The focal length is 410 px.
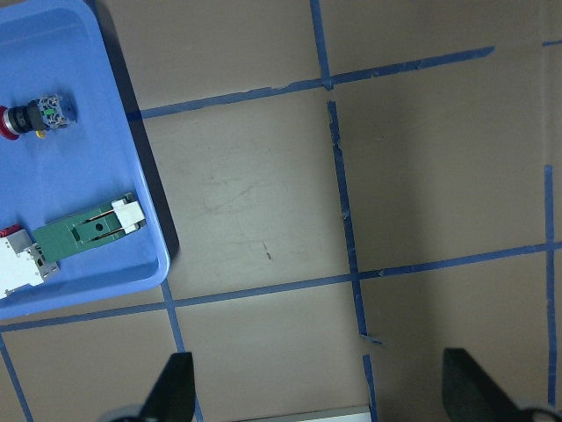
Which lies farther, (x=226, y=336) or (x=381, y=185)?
(x=226, y=336)

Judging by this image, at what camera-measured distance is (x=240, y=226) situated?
1.629 feet

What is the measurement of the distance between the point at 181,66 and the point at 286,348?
37.2 cm

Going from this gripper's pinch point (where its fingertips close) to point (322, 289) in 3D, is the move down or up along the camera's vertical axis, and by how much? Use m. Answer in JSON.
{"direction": "down", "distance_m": 0.042}

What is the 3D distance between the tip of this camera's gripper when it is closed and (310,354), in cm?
40.1

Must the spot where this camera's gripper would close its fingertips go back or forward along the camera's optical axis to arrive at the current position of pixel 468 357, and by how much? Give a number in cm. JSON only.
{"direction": "back", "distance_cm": 2.5}

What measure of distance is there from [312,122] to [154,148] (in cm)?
18.6

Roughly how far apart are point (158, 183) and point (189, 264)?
0.352ft

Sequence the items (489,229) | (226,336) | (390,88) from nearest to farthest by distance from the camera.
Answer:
(390,88) < (489,229) < (226,336)

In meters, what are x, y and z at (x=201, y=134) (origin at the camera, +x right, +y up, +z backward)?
(-0.097, 0.087, -0.471)

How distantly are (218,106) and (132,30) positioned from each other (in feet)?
0.40

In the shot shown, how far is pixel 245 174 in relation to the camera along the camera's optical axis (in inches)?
18.92

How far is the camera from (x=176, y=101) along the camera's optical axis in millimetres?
462

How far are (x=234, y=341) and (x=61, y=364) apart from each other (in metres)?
0.24

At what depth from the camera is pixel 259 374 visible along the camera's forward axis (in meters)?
0.55

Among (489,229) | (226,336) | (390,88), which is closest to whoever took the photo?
(390,88)

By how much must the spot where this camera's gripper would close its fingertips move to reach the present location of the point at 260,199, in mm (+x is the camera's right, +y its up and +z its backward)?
(-41, 72, -328)

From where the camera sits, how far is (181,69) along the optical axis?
0.45 metres

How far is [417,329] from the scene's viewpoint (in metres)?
0.53

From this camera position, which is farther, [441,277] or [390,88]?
[441,277]

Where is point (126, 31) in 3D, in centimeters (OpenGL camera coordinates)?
(-17.3, 19.6, -44.5)

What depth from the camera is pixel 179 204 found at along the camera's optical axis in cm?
49.2

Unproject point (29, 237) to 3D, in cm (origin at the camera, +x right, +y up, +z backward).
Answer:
(-31.7, -3.4, -50.2)

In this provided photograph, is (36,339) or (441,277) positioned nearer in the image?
(441,277)

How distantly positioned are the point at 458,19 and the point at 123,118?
14.96 inches

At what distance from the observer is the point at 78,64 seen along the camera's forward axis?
45.4 centimetres

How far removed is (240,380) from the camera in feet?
1.81
